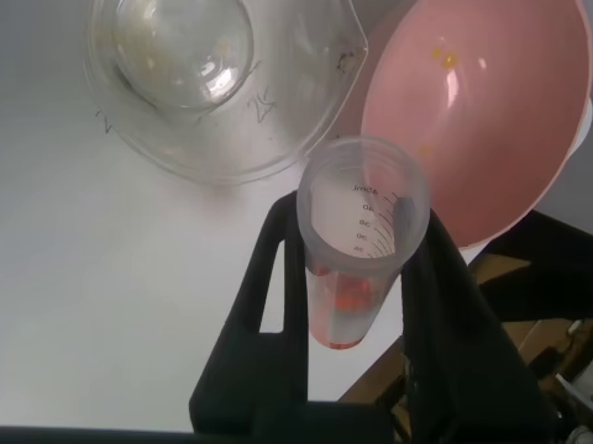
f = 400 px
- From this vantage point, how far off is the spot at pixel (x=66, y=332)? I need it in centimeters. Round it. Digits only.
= 25
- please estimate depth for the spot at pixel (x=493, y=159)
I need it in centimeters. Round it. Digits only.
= 26
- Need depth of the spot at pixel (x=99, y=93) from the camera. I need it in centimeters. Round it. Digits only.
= 20
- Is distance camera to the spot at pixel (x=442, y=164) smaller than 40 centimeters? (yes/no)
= Yes.
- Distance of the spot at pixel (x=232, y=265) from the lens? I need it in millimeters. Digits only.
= 269
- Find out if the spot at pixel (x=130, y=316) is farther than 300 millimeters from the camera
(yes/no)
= No.
